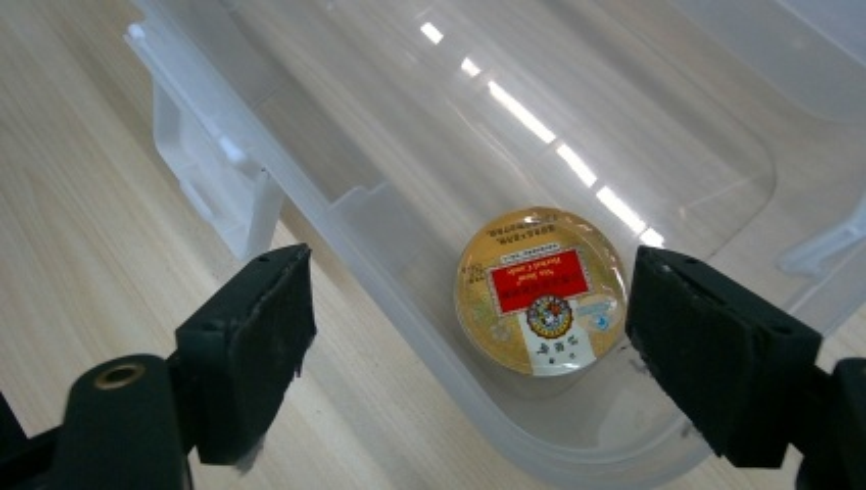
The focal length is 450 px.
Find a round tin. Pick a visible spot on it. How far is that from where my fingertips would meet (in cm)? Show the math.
Where the fingertips would meet: at (467, 270), depth: about 11.2 cm
Round tin: at (540, 292), depth: about 17.8 cm
Forward = object depth - fingertip depth = 17.8 - 11.2 = 6.6 cm
Right of the fingertips: about 3.5 cm
Down from the fingertips: about 1.3 cm
Straight-line distance = sqrt(forward^2 + right^2 + down^2) = sqrt(6.6^2 + 3.5^2 + 1.3^2) = 7.6 cm
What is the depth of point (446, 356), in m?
0.203
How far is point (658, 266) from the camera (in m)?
0.087
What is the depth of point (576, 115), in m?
0.224
